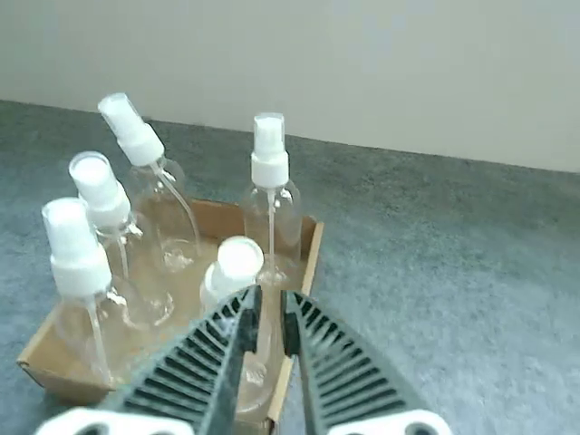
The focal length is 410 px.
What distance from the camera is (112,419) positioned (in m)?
0.072

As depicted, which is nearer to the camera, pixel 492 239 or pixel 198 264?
pixel 198 264

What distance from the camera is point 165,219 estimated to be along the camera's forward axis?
30.5 cm

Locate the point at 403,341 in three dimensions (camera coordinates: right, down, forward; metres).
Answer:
(0.074, 0.088, 0.294)

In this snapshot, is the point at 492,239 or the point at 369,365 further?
the point at 492,239

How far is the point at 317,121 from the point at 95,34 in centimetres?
24.7

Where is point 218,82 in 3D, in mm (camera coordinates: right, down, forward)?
(-87, -145, 437)

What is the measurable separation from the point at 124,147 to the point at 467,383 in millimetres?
266

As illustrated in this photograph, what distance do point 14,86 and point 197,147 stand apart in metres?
0.245

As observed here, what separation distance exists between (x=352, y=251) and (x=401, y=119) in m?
0.166

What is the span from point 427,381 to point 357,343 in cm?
20.4

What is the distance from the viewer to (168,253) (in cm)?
34.0

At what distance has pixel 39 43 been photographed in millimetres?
442

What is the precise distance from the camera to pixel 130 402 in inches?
3.14

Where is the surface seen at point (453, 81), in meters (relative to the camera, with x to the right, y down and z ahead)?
(0.147, -0.131, 0.393)

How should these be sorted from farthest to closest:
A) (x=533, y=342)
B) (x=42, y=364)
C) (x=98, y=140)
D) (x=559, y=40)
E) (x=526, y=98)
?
(x=98, y=140), (x=526, y=98), (x=559, y=40), (x=533, y=342), (x=42, y=364)

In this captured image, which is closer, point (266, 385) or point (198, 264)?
point (266, 385)

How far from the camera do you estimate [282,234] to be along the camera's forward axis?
289 mm

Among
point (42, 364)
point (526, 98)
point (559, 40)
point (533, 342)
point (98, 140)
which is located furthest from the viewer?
point (98, 140)

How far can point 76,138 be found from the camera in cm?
45.1

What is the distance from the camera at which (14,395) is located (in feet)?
0.844

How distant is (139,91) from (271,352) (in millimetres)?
339

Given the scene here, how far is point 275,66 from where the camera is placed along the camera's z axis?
0.414 metres
